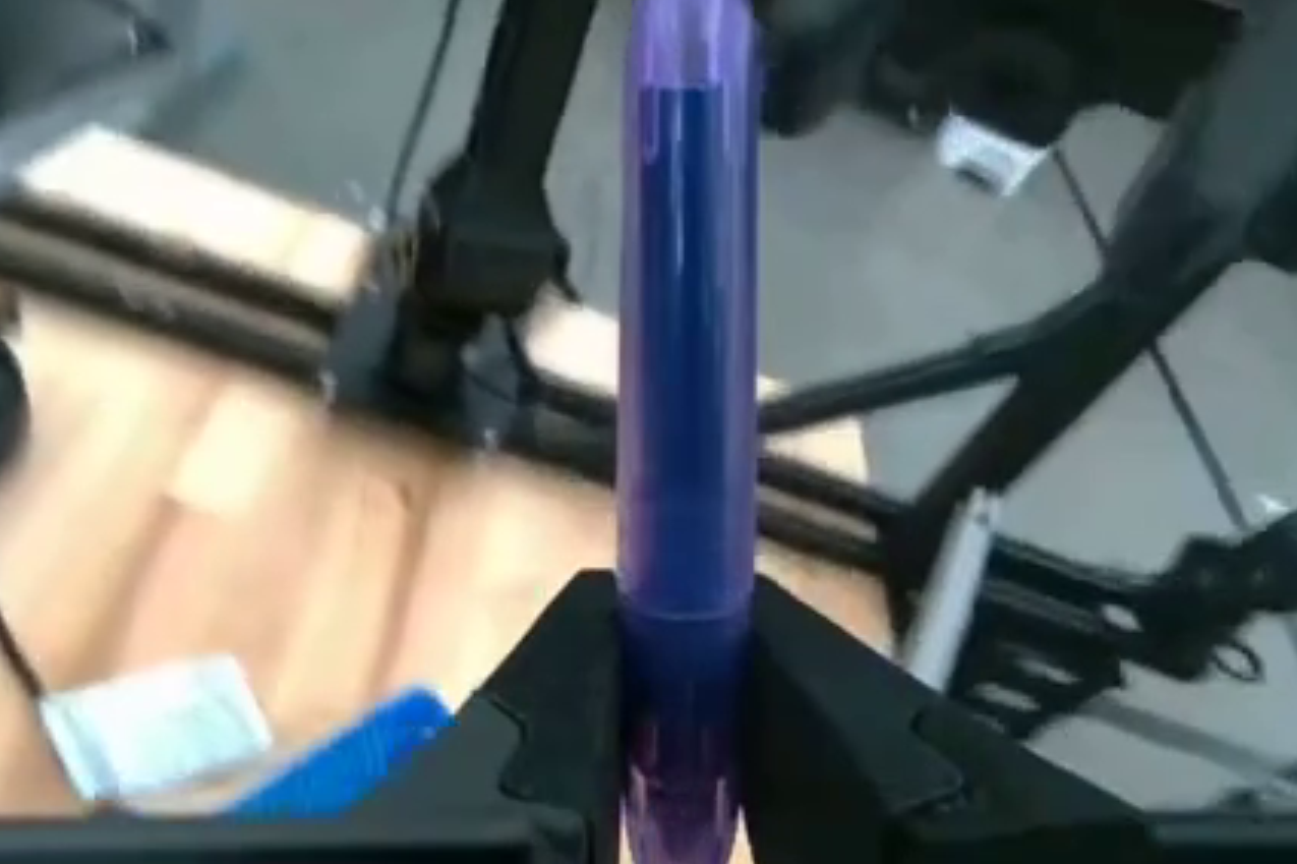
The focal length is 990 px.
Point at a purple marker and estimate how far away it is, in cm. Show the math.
Location: (688, 358)
Opposite edges: (617, 447), (755, 447)
Apparent size = 755 - 617 = 138 px
Actual size: about 1.1 cm
Distance from the camera = focal length * actual size / apparent size = 990 * 1.1 / 138 = 7.9 cm
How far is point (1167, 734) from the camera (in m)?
2.096
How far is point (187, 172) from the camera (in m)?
0.740
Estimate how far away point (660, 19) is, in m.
0.073
